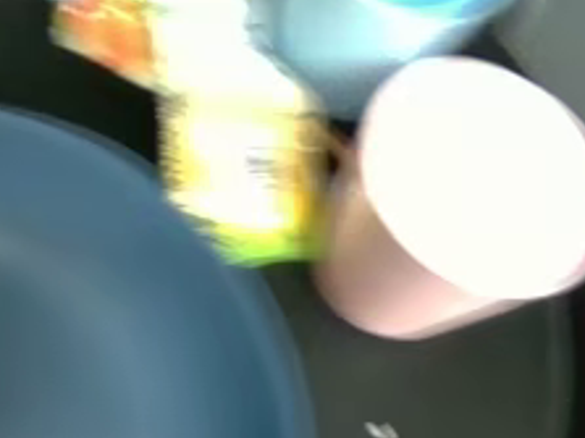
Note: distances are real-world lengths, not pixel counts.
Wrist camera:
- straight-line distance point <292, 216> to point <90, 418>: 10 cm
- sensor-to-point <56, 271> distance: 28 cm
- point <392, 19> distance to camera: 29 cm
